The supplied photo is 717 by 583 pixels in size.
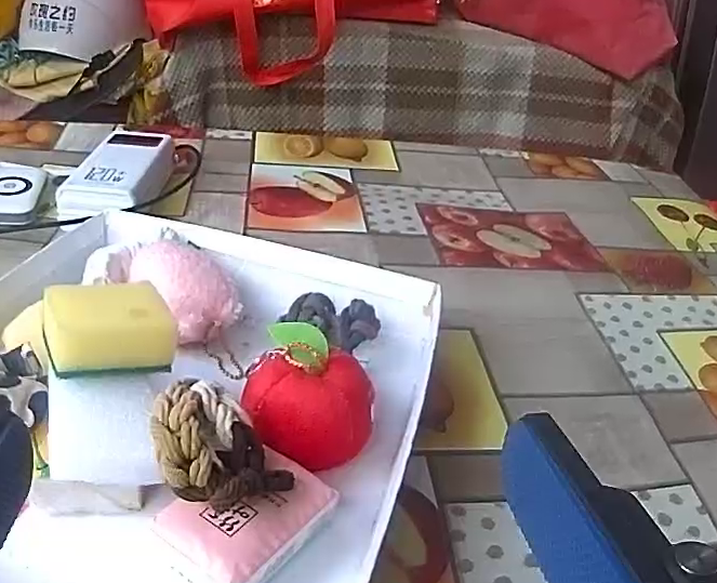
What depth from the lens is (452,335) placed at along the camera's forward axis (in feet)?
1.469

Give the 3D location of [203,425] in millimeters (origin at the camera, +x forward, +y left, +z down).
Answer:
(263, 62, 55)

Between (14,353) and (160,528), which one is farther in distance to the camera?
(14,353)

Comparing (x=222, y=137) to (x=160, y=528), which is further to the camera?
(x=222, y=137)

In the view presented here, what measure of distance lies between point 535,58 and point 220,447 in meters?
0.723

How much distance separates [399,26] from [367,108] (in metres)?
0.120

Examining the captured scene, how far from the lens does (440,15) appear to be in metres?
0.896

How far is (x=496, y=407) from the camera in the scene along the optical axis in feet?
1.274

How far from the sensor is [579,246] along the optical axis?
0.594 metres

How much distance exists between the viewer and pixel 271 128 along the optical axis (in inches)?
33.90

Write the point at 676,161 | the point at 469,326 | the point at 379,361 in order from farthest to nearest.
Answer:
the point at 676,161
the point at 469,326
the point at 379,361

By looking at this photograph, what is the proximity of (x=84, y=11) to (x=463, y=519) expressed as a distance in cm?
84.0

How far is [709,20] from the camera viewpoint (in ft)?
2.690

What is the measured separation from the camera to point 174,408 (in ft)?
0.835

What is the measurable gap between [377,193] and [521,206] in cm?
14.9

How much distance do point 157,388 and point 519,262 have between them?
0.347 meters

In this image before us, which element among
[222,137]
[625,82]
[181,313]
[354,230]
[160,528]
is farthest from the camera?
[625,82]

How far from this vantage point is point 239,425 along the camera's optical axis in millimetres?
272

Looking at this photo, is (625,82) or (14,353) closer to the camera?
(14,353)

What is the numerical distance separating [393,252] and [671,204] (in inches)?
14.78

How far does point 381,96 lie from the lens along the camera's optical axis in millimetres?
844

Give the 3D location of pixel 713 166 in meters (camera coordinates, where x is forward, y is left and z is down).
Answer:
(0.903, -0.546, -0.179)

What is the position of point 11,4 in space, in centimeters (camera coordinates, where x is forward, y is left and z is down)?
(82.0, 50.2, -42.3)
